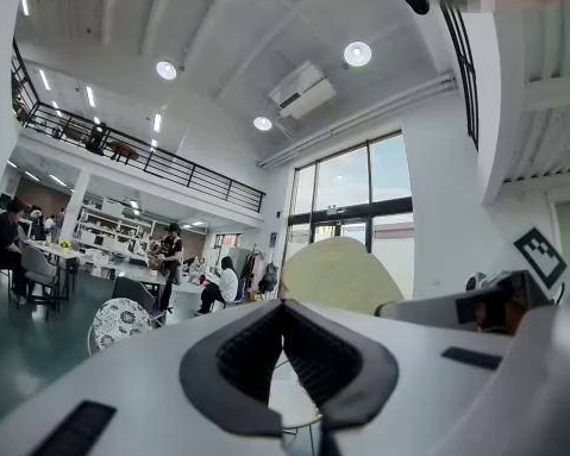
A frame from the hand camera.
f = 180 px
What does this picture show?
A wide-angle view over a gripper's dark jaws shows a bright, high-ceilinged workspace with people at tables, chairs, a railed upper level and a tall window.

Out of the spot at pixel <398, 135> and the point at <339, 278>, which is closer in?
the point at <339, 278>

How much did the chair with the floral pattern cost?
Can't tell from the photo.

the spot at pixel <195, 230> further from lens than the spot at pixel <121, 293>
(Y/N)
Y

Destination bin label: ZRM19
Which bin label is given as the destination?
ZRM19

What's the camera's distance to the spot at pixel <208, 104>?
4.5 m

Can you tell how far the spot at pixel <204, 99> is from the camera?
4.3 m

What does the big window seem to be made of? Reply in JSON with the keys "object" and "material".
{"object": "window", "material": "glass"}

